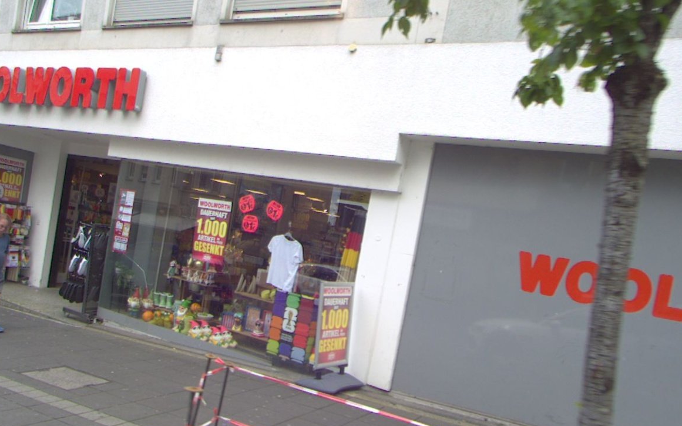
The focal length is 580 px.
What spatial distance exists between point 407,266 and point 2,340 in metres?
5.08

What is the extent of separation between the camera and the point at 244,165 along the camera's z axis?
7.68 m

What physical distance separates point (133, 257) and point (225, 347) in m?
2.74

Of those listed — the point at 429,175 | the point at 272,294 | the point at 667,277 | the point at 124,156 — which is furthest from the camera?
the point at 124,156

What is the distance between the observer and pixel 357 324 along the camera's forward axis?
6.72 metres

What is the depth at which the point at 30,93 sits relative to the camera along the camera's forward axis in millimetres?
9489

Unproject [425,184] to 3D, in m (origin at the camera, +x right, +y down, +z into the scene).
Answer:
(0.93, -0.29, 6.59)

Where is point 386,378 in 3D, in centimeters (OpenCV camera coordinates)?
(51, 181, 648)

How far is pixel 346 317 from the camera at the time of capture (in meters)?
6.62

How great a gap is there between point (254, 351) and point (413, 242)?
9.53ft

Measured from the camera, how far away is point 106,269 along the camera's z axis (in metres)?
8.99

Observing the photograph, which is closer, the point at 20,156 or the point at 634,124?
the point at 634,124

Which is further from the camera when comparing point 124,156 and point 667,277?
point 124,156

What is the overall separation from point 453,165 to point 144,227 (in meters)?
5.37

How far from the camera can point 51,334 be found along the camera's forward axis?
7.63 m

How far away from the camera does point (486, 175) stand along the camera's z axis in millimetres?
6294

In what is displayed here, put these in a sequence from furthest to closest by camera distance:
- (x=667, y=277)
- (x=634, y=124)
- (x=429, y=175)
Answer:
(x=429, y=175) > (x=667, y=277) > (x=634, y=124)

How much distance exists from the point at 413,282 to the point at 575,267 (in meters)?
1.69

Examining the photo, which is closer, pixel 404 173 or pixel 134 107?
pixel 404 173

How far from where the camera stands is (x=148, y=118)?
8.37 metres

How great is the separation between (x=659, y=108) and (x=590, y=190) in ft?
13.0

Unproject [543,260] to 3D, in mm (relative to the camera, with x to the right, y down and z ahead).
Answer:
(2023, 465, 5892)

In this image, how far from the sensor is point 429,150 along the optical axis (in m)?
6.60
